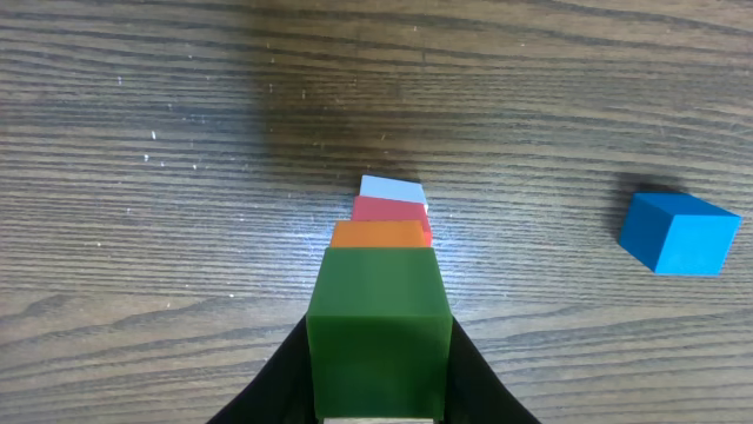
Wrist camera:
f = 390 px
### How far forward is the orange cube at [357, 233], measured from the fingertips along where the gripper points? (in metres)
0.014

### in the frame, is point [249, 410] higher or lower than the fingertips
lower

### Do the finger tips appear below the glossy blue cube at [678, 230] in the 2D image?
yes

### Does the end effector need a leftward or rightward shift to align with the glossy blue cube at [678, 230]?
right

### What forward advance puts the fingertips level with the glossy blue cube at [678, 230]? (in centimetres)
5.5

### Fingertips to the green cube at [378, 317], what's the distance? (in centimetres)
2.9

